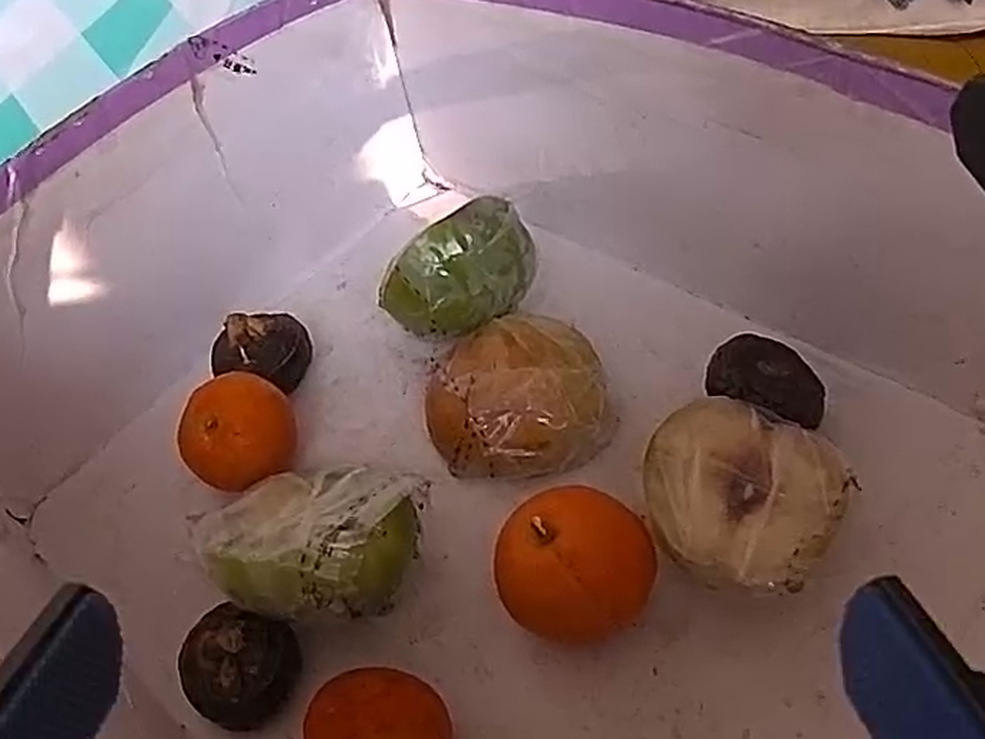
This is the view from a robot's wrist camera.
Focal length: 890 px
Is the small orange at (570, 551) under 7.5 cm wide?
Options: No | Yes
Yes
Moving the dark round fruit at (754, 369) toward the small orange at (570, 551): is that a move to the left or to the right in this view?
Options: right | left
left
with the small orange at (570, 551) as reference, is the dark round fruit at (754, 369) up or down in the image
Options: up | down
up
